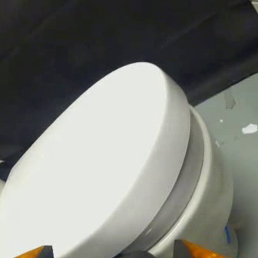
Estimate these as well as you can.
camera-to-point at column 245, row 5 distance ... 934 mm
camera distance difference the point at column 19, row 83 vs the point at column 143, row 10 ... 168 mm
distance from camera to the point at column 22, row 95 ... 1160 mm
